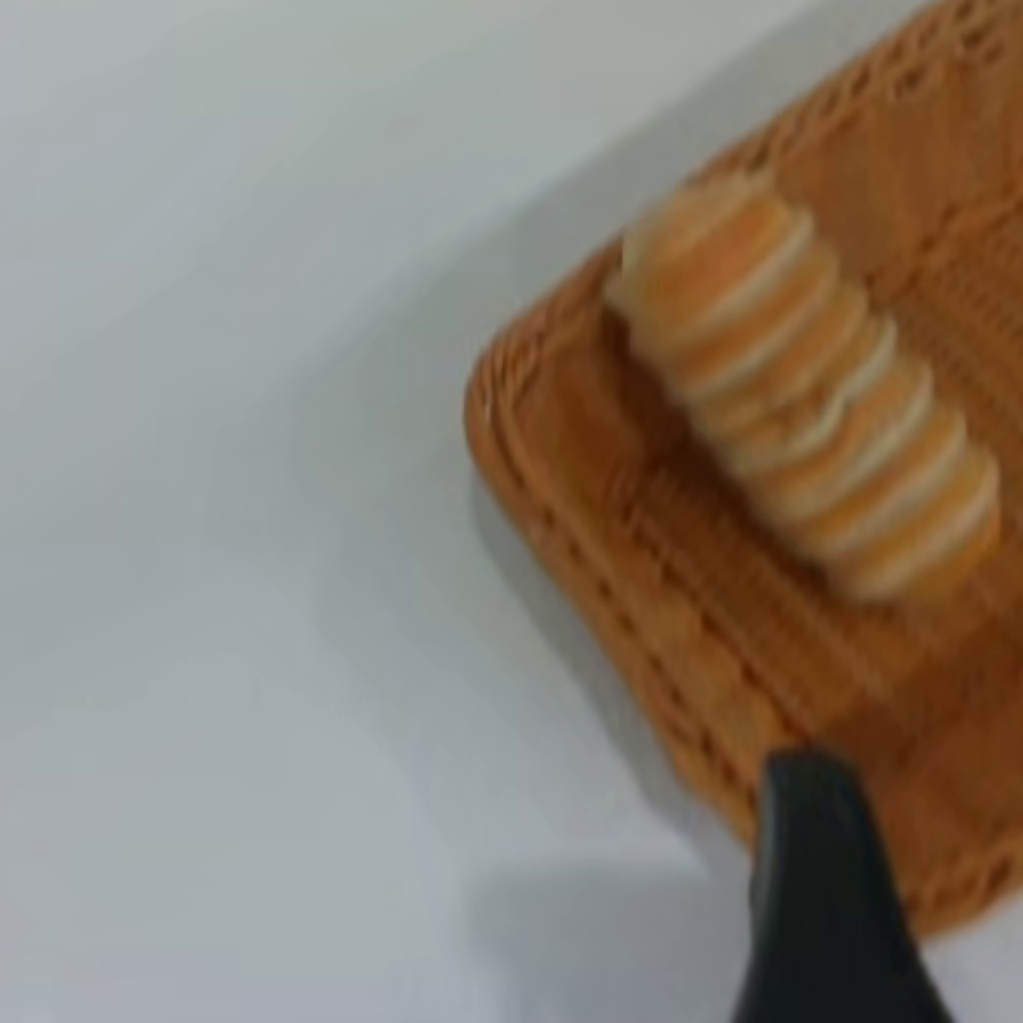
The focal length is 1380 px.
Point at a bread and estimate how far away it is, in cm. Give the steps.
Location: (793, 379)
Endpoints: (663, 206), (954, 585)
Size in the image = √((954 - 663)² + (585 - 206)²) = 478 px
Physical size ≈ 13.5 cm
Depth = focal length · physical size / size in the image = 1380 · 13.5 / 478 = 39.0 cm
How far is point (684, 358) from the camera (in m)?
0.361
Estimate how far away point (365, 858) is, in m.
0.398
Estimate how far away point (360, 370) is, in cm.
45.1
